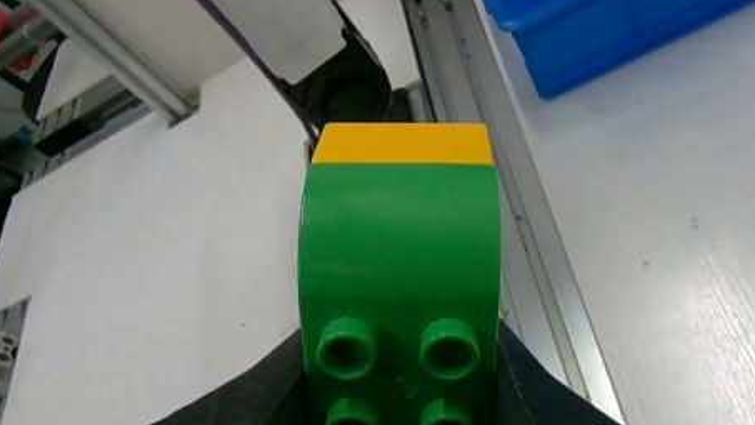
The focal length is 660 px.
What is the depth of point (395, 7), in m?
0.68
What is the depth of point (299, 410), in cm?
10.6
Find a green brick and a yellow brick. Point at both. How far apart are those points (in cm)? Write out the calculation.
Green brick: at (399, 302), depth ≈ 10.3 cm
Yellow brick: at (404, 145), depth ≈ 11.4 cm
Gap in the image plane ≈ 2.6 cm
Depth gap = 11.4 - 10.3 = 1.1 cm
Straight-line distance = √(gap in the image plane² + depth gap²) = √(2.6² + 1.1²) = 2.8 cm
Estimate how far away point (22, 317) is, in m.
0.72
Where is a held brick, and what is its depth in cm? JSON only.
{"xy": [400, 252], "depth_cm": 10.1}
